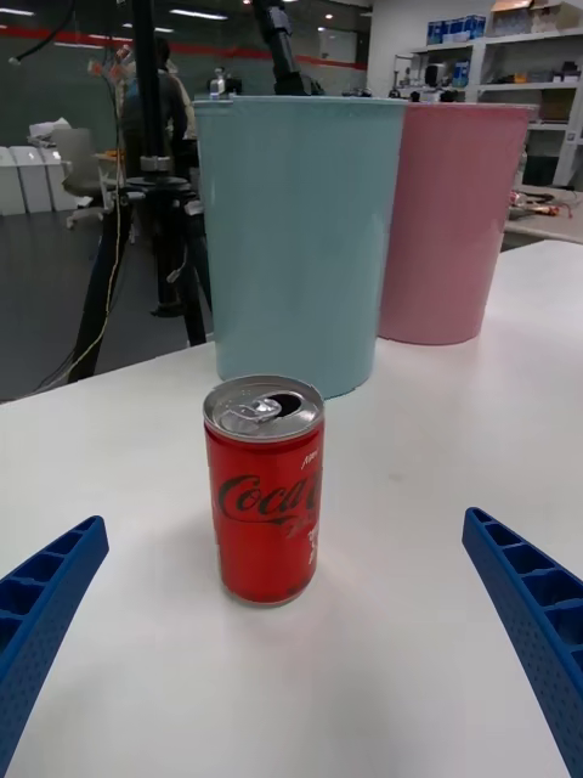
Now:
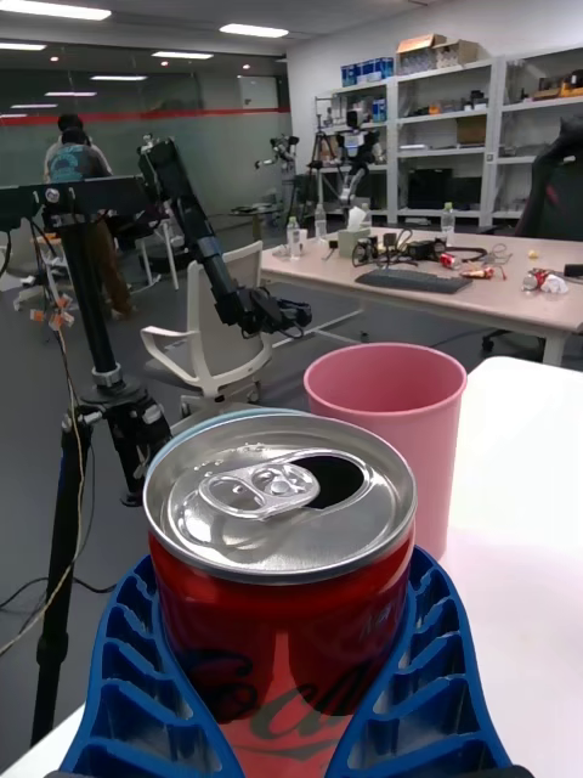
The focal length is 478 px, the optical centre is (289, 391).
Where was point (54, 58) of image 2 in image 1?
out of view
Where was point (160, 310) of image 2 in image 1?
hidden
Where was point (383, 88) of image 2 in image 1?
[469, 49]
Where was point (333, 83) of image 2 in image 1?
[416, 41]
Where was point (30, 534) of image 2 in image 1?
hidden
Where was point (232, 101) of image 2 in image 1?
[310, 51]
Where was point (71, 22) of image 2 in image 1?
out of view
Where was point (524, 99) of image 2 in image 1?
out of view
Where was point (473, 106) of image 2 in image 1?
[562, 78]
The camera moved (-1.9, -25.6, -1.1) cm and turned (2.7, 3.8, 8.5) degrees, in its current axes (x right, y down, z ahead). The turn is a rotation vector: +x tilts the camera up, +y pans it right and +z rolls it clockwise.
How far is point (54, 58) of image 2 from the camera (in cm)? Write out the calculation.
Same point in image 1: out of view, so can't triangulate
Depth ≈ 589.1 cm
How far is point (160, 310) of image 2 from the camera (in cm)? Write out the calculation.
Same point in image 1: hidden, so can't triangulate
Depth ≈ 453.5 cm
